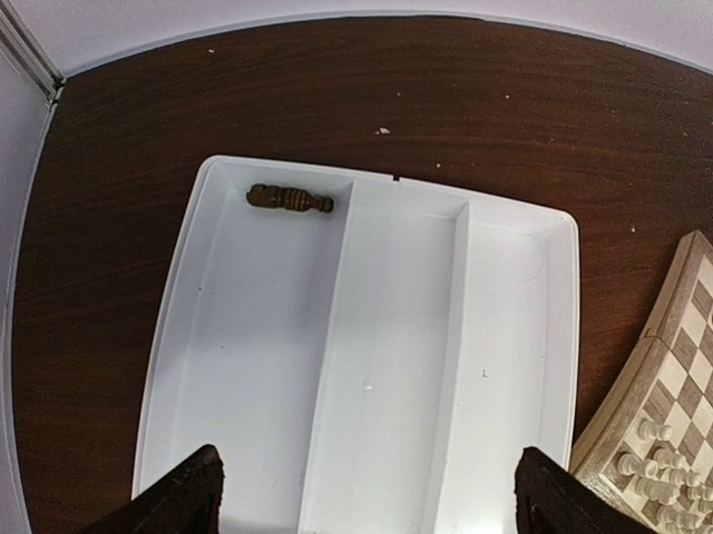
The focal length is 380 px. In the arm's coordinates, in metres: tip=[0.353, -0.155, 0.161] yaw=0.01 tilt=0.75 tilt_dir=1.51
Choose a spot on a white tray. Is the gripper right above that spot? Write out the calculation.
White tray: pixel (370, 356)
Where the gripper would land: (355, 430)
Offset right in the image ≈ 0.009 m
Offset up in the image ≈ 0.050 m
Image right, in the arm's axes = (cos(yaw), sin(yaw)) = (cos(0.01), sin(0.01)) = (1.000, 0.010)
Image up, in the arm's axes = (-sin(yaw), cos(yaw)) = (-0.010, 1.000)
Move = offset right × image right + offset up × image up = 0.009 × (1.000, 0.010) + 0.050 × (-0.010, 1.000) = (0.008, 0.050) m
Goal = tip + move = (0.353, -0.155) + (0.008, 0.050) = (0.361, -0.105) m
Distance to move = √(0.008² + 0.050²) = 0.051 m
Lined up (within 0.02 m)? 0.051 ≥ 0.02, so no
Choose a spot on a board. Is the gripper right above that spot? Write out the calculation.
Board: pixel (664, 383)
Where the gripper would land: (355, 430)
Offset right in the image ≈ 0.246 m
Offset up in the image ≈ 0.016 m
Image right, in the arm's axes = (cos(yaw), sin(yaw)) = (cos(0.01), sin(0.01)) = (1.000, 0.010)
Image up, in the arm's axes = (-sin(yaw), cos(yaw)) = (-0.010, 1.000)
Move = offset right × image right + offset up × image up = 0.246 × (1.000, 0.010) + 0.016 × (-0.010, 1.000) = (0.246, 0.018) m
Goal = tip + move = (0.353, -0.155) + (0.246, 0.018) = (0.599, -0.137) m
Distance to move = √(0.246² + 0.018²) = 0.247 m
Lined up (within 0.02 m)? 0.247 ≥ 0.02, so no
